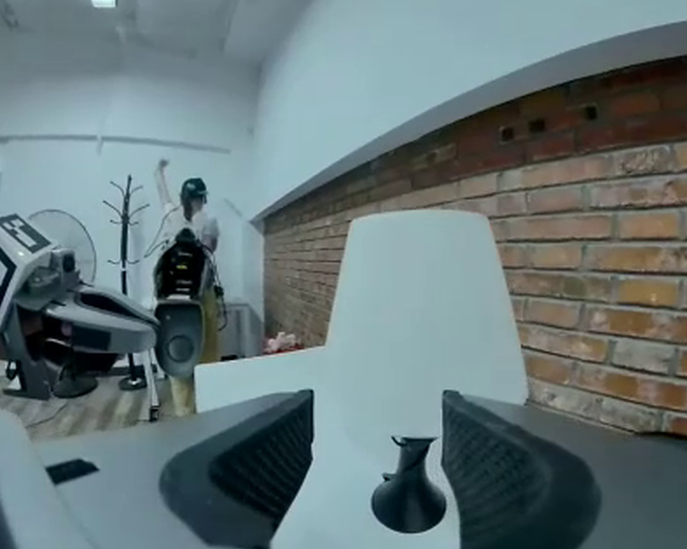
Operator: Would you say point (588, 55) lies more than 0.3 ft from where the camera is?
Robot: yes
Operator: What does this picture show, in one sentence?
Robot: It shows a gripper's view of a white tapered object like a lamp shade in a room with a brick wall, with a person and some equipment in the background.
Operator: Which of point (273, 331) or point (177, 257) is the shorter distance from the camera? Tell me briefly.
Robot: Closer: point (177, 257)
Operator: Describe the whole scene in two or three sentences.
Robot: Two dark, ridged gripper fingers reach in from the bottom, on either side of a white tapered shape like a lamp shade and a small black flared piece. A brick wall runs along the right, below a plain white upper wall. In the background on the left, a person in a dark cap stands with one arm raised near a black coat rack, a fan and some robotic equipment.
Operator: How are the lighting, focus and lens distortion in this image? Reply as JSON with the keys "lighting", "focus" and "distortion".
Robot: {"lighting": "fairly even indoor light with a cool tint", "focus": "somewhat soft, with little fine detail in the background", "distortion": "wide-angle view with visibly curved lines"}
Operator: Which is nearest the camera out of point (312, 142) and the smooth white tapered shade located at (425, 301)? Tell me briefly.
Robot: The smooth white tapered shade located at (425, 301) sits closer.
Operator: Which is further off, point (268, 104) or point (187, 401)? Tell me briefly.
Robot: Farther: point (268, 104)
